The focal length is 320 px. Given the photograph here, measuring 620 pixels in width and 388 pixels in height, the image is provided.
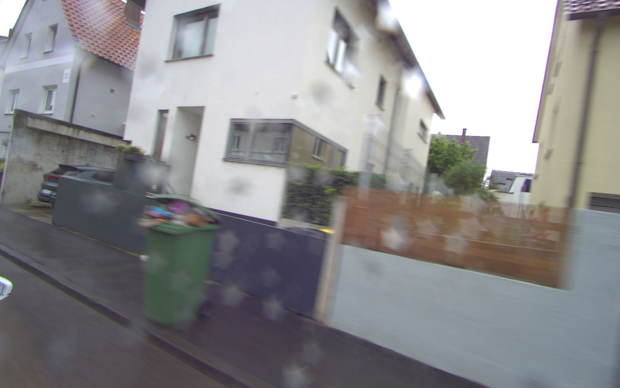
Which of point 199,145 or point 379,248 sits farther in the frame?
point 199,145

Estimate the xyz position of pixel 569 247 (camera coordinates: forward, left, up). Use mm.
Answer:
(2686, -2176, -365)

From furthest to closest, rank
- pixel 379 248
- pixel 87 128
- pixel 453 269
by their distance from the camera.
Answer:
pixel 87 128
pixel 379 248
pixel 453 269

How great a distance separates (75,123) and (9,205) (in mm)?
4782

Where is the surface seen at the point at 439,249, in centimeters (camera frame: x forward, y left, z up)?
(320, -129, -45)

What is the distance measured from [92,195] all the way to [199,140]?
3512mm

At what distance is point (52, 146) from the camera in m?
10.5

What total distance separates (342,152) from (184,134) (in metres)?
4.54

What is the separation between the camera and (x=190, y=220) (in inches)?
127

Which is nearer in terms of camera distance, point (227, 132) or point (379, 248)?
point (379, 248)

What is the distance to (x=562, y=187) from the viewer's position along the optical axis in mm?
6501

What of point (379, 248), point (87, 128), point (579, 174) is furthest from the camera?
point (87, 128)

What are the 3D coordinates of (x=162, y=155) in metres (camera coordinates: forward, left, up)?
(8.95, 4.19, 1.29)

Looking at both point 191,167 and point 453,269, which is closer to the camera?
point 453,269

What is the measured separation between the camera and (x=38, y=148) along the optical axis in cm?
1018

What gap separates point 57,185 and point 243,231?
7.62 m

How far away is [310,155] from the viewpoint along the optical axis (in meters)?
16.4

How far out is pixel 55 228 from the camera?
7358 millimetres

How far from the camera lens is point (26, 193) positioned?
33.0ft

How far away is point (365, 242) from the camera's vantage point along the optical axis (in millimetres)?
3574

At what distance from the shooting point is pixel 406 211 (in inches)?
134

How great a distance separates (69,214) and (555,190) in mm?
10706

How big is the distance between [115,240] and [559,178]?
9.03m
